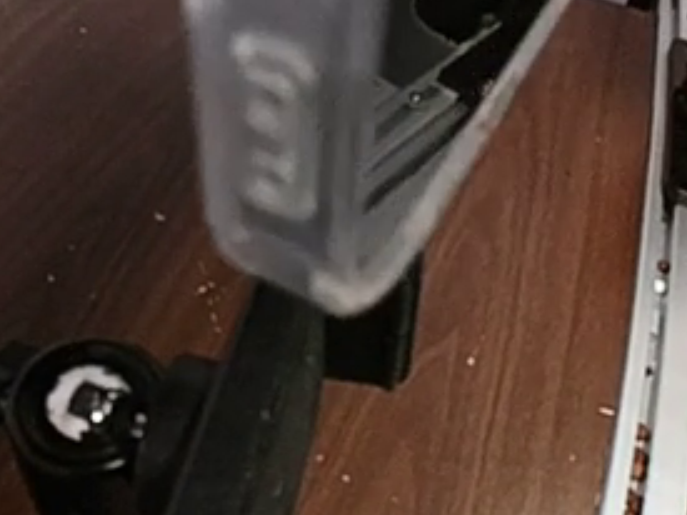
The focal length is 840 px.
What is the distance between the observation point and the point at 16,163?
1.468ft

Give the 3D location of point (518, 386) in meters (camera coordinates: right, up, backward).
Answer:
(0.081, -0.060, -0.381)

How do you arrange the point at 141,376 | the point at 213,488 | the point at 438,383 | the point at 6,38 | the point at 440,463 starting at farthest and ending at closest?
the point at 6,38 > the point at 438,383 > the point at 440,463 > the point at 141,376 > the point at 213,488

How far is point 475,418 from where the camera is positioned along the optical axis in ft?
1.199

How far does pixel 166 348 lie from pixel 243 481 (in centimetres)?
27.9

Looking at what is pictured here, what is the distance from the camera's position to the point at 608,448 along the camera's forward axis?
0.361m

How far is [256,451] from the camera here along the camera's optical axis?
0.348 feet

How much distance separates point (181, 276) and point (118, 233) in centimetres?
4.4

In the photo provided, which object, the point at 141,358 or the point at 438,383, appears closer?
the point at 141,358

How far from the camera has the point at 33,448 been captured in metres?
0.118

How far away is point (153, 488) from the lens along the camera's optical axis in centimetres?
11.1

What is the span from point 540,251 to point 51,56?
336 mm

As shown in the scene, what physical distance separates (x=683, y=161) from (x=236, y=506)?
0.466 meters

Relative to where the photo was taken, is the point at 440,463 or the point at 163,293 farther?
the point at 163,293

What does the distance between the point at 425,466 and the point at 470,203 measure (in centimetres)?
17.0

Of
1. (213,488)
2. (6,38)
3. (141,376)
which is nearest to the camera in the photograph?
(213,488)

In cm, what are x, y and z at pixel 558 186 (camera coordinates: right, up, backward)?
(12.7, 4.1, -48.3)

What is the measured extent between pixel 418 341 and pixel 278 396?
282mm

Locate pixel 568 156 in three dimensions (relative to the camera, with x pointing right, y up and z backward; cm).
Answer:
(13.9, 6.2, -50.5)

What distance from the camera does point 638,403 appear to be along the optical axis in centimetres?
37.8

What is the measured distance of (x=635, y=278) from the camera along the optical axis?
436 mm

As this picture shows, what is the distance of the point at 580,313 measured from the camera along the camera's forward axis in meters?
0.415
